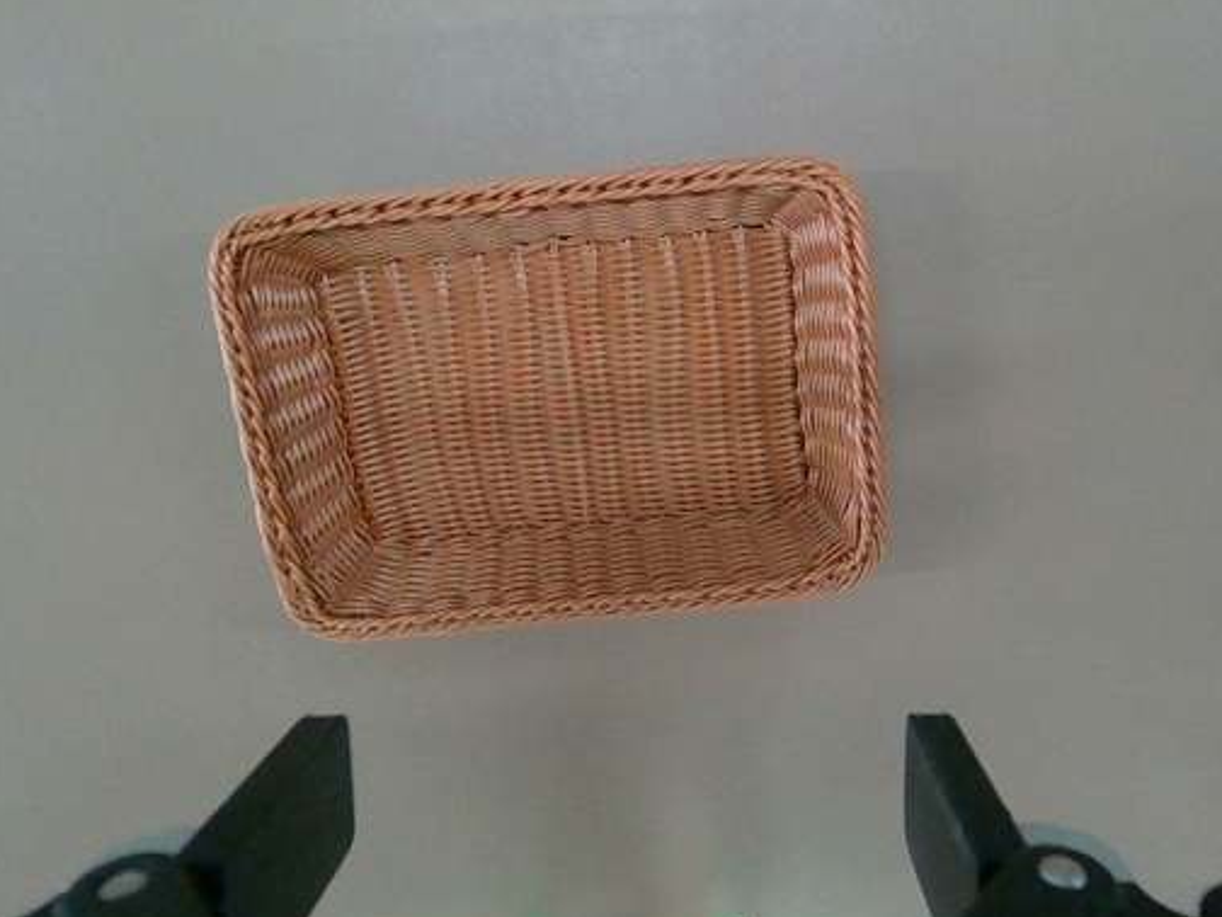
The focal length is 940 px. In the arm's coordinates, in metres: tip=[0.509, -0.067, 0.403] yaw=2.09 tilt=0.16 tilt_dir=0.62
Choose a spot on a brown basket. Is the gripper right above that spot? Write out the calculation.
Brown basket: at (551, 399)
Spot straight below the gripper: (661, 318)
Offset right in the image ≈ -0.067 m
Offset up in the image ≈ -0.047 m
Image right, in the arm's axes = (cos(yaw), sin(yaw)) = (cos(2.09), sin(2.09)) = (-0.496, 0.868)
Image up, in the arm's axes = (-sin(yaw), cos(yaw)) = (-0.868, -0.496)
Move = offset right * image right + offset up * image up = -0.067 * (-0.496, 0.868) + (-0.047) * (-0.868, -0.496) = (0.074, -0.035) m
New position = tip + move = (0.509, -0.067) + (0.074, -0.035) = (0.583, -0.102) m
Length of the move = sqrt(0.074^2 + (-0.035)^2) = 0.082 m
Lined up (within 0.02 m)? 0.082 >= 0.02, so no
